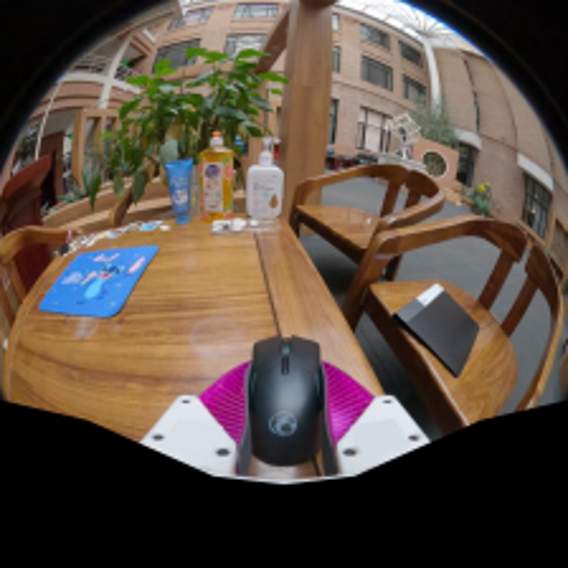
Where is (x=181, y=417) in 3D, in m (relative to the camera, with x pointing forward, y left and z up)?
(0.079, 0.047, -0.061)

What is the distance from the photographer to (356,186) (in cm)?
436.7

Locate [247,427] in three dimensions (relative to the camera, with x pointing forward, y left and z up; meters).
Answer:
(0.084, 0.017, -0.065)

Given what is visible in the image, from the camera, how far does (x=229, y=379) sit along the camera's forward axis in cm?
12.2

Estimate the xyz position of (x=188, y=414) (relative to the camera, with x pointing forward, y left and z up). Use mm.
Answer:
(82, 44, -61)

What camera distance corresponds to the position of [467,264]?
1969 millimetres

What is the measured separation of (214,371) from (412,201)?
1292 millimetres

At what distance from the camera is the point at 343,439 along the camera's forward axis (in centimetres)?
7.0

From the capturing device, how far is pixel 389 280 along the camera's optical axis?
4.364 ft

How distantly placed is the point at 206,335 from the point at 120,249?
332 mm

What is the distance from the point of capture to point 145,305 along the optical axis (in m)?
0.256

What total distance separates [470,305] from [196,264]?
890 millimetres

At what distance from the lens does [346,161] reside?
572.2cm

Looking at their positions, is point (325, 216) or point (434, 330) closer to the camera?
point (434, 330)

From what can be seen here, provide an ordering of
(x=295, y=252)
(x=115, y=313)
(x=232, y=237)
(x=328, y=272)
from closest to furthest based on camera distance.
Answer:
(x=115, y=313) → (x=295, y=252) → (x=232, y=237) → (x=328, y=272)

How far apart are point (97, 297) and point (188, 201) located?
331 millimetres

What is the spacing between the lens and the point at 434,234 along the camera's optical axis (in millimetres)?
583

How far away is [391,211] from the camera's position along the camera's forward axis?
121.8cm

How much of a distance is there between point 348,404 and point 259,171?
0.486 metres

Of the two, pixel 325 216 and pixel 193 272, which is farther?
pixel 325 216

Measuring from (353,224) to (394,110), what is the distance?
805.7 centimetres

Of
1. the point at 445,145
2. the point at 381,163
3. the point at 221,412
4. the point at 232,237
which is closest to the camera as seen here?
the point at 221,412
